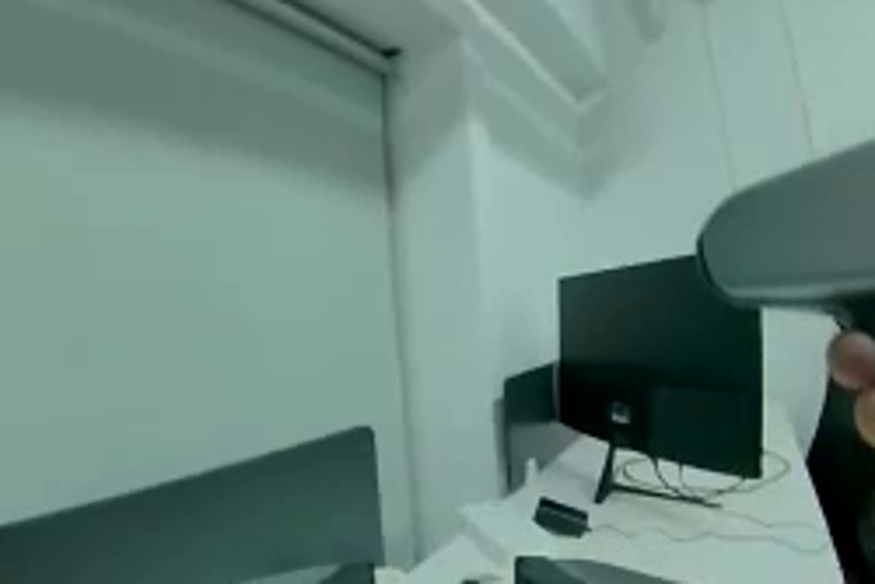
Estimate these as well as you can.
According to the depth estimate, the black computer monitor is 0.91 meters from the camera.
